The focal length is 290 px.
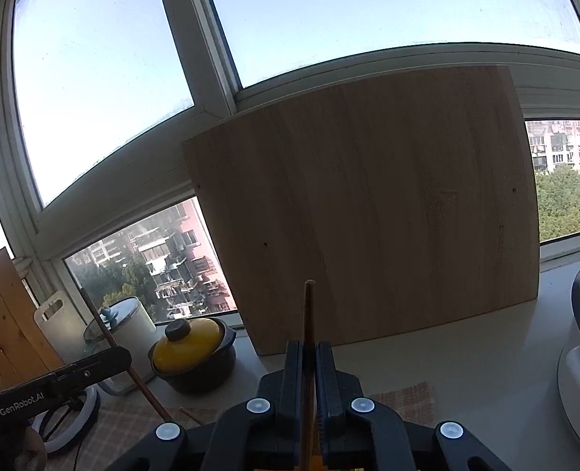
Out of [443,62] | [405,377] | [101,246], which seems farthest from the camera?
[101,246]

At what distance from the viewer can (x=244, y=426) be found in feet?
0.211

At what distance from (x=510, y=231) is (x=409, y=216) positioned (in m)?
0.182

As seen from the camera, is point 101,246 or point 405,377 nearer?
point 405,377

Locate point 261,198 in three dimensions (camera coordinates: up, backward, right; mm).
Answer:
(57, -442, -44)

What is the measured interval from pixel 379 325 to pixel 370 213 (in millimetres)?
192

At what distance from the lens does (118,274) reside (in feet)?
2.273

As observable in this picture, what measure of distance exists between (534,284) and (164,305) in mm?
844

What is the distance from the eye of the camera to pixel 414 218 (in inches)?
15.90

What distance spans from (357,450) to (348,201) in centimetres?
38.1

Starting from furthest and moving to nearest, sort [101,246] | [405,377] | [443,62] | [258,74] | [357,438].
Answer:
1. [101,246]
2. [258,74]
3. [443,62]
4. [405,377]
5. [357,438]

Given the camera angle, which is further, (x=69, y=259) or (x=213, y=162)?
(x=69, y=259)

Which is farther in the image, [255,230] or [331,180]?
[255,230]

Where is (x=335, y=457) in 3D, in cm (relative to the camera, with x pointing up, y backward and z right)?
(-5.7, -5.8, 1.1)

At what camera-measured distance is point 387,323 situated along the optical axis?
45.2 cm

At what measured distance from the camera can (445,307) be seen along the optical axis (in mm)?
425

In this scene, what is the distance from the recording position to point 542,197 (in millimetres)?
456

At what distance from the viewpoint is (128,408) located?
0.454 m

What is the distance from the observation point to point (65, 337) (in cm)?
63.7

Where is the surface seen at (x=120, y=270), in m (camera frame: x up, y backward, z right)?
(-0.080, -0.687, -0.460)

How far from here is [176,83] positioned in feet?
1.536

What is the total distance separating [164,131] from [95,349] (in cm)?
44.9

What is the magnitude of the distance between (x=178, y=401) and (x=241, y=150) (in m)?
0.461
